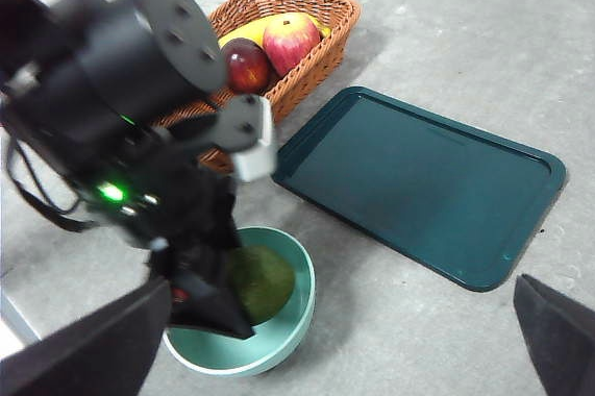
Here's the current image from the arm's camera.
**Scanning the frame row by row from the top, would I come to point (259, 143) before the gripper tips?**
Yep

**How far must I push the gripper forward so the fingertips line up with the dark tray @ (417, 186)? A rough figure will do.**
About 32 cm

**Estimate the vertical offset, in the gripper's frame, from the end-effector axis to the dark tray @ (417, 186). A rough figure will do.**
Down 10 cm

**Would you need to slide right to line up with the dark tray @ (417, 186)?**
Yep

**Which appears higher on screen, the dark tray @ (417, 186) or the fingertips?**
The dark tray @ (417, 186)

